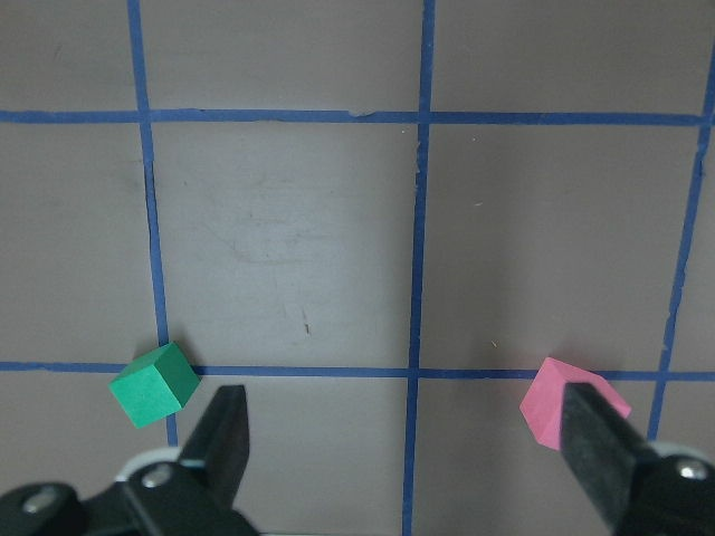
The green cube at (154, 385) closer than 20 cm to the fingertips? True or false?
False
In 3D, how far are the fingertips from the pink foam cube at (542, 404)?
Around 35.4 cm, I'd say.
